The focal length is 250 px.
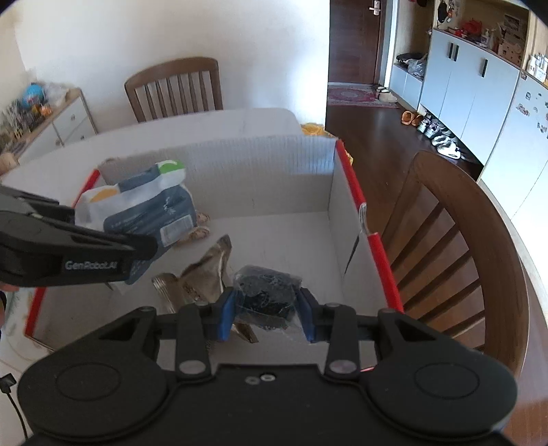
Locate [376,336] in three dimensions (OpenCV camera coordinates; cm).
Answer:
(4.0, 3.7, 8.3)

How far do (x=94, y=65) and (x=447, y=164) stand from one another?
4.836ft

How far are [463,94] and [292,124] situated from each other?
182.4 centimetres

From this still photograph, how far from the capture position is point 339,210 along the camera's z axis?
0.250 meters

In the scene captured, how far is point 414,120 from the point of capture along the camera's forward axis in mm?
1918

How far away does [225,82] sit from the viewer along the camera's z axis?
3.509 feet

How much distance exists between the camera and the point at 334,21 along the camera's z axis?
1891 mm

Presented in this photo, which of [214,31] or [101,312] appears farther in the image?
[214,31]

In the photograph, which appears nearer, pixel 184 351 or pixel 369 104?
pixel 184 351

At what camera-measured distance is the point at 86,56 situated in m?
0.781

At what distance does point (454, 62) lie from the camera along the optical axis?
1.222 meters

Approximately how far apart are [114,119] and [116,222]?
137.7 cm

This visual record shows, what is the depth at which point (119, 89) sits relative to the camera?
0.984 meters

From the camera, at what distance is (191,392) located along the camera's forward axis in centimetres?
4.8

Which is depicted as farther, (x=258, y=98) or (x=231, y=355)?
(x=258, y=98)

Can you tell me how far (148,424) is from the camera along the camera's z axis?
0.036m

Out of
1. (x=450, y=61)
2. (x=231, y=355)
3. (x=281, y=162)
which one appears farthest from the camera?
(x=450, y=61)

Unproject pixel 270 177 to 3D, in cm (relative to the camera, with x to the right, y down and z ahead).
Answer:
(0.1, -6.4, 27.7)

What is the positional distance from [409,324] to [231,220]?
26.3 centimetres

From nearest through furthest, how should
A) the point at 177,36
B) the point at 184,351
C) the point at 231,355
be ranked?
the point at 184,351 → the point at 231,355 → the point at 177,36

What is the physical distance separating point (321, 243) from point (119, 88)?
4.316ft

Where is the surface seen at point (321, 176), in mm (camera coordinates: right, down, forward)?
(58, -65, 275)

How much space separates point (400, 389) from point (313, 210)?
0.280m
